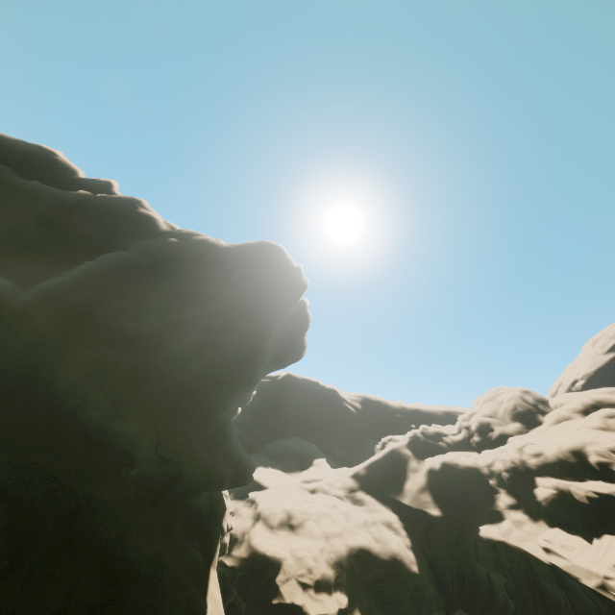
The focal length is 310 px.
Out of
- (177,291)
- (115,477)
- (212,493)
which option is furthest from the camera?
(177,291)

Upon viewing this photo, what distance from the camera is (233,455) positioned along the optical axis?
54.5ft

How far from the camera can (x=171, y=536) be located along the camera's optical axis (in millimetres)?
12352

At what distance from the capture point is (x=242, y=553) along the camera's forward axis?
21844 millimetres

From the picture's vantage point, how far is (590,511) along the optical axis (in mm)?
18938

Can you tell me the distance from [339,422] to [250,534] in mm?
36787

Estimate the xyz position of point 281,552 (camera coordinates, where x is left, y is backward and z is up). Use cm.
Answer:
(184, -2144, -1705)

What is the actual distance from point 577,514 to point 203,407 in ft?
80.3

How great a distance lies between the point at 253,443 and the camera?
44.8m

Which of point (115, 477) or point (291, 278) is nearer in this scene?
point (115, 477)

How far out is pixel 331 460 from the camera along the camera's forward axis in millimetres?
43688

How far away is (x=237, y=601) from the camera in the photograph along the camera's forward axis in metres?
22.6

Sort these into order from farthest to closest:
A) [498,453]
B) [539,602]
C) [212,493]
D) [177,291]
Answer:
[498,453] > [539,602] > [177,291] > [212,493]

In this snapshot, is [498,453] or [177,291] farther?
[498,453]

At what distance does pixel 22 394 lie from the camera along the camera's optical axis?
12289 millimetres

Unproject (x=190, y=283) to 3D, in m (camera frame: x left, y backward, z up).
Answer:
(7.14, -18.80, 1.44)

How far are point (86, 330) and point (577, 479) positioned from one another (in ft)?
103

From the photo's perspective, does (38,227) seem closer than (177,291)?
No

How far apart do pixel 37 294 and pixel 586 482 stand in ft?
112

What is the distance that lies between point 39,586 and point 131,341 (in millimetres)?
9902

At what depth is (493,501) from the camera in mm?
25375

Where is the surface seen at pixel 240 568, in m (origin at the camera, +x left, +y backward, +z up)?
(4.57, -21.05, -17.86)

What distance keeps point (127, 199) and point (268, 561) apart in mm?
29960
